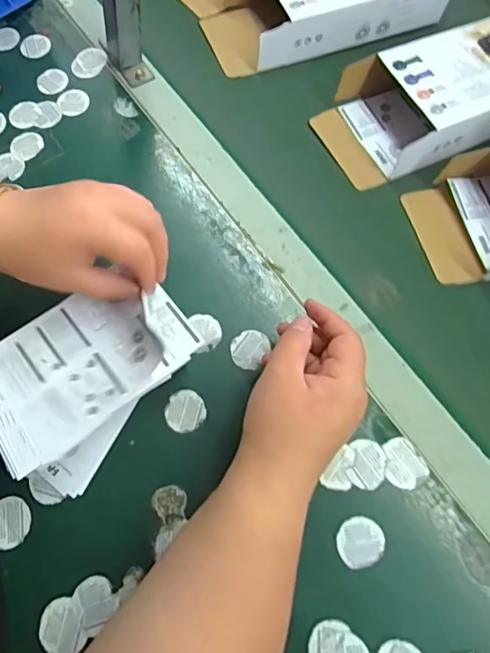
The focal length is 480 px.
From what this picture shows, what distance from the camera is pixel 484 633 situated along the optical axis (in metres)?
0.380

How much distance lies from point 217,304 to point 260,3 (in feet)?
1.175

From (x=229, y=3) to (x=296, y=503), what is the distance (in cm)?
51.4

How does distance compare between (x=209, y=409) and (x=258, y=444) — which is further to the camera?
(x=209, y=409)

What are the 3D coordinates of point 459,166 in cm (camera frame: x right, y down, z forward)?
(18.3, -14.8, 46.3)

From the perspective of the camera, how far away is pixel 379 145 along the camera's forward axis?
1.613 ft

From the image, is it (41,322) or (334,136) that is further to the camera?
(334,136)

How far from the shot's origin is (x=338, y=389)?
33.5cm

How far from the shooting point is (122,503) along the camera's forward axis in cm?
36.6

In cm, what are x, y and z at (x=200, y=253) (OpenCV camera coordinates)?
(-4.5, -6.9, 42.7)

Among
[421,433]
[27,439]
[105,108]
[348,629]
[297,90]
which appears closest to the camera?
[27,439]

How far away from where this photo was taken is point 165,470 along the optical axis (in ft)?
1.237

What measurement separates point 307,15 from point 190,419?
40.9 centimetres

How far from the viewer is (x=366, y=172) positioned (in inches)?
19.06

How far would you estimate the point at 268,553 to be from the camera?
12.18 inches

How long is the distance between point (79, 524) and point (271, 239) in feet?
0.917

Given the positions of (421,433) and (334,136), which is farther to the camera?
(334,136)

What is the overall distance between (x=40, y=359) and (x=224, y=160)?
0.257 metres

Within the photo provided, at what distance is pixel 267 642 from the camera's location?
30.4 cm

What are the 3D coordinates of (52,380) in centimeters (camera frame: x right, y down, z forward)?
(-14.2, 3.8, 33.5)

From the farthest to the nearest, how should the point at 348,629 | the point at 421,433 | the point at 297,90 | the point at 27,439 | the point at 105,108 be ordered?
the point at 297,90 > the point at 105,108 > the point at 421,433 > the point at 348,629 > the point at 27,439

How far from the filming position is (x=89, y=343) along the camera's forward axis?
1.132 ft

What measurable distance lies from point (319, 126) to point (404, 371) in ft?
0.814
